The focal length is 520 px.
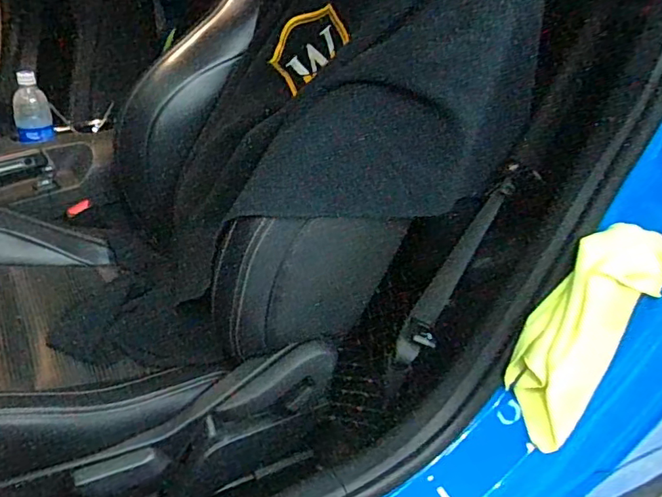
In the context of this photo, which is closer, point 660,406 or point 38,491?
point 38,491

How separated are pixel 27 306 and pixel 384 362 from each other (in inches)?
21.20

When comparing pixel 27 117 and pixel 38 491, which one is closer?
pixel 38 491

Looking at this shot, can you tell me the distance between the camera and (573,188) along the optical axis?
652 mm

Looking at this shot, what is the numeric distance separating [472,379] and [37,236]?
0.726 meters

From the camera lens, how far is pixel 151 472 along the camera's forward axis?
0.651 m

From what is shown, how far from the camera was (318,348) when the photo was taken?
734 mm

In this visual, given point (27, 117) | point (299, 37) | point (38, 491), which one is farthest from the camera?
point (27, 117)

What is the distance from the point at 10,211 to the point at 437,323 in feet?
2.326

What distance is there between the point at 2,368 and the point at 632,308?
779mm

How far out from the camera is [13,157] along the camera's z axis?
32.73 inches

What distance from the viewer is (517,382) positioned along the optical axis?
711 millimetres

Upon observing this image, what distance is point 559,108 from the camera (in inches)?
25.50

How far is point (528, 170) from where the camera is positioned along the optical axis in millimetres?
692

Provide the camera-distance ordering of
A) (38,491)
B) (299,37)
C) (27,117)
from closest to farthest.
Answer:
(38,491)
(299,37)
(27,117)

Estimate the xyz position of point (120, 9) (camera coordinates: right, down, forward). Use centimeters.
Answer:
(-44.0, -49.9, 104.1)

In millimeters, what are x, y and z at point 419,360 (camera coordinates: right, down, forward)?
(127, 162, 781)

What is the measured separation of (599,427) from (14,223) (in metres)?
0.927

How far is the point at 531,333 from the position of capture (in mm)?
685

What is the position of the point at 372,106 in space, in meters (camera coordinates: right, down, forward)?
(0.054, -0.189, 0.689)

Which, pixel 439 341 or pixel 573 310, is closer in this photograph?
pixel 573 310

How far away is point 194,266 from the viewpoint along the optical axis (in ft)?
2.472

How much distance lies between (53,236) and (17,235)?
58 millimetres
